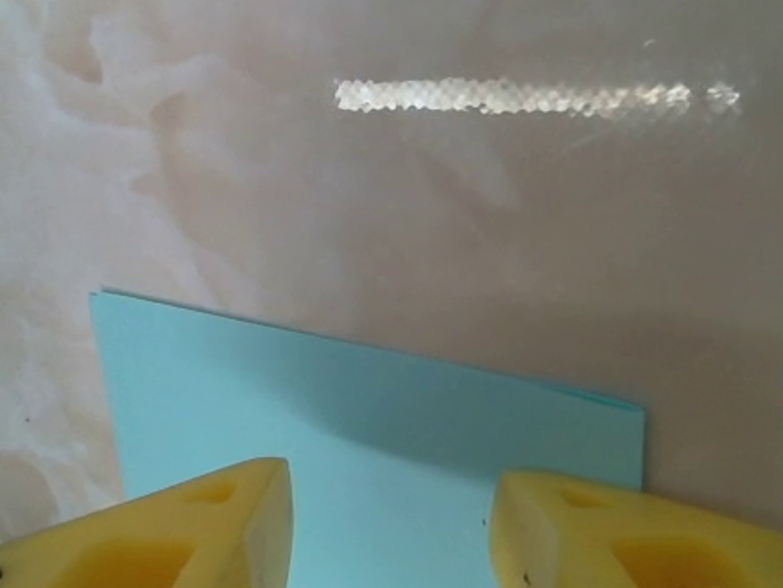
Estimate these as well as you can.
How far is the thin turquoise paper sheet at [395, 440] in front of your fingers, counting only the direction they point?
0.007 m

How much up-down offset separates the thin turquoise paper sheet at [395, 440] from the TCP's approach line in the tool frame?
up by 0.002 m

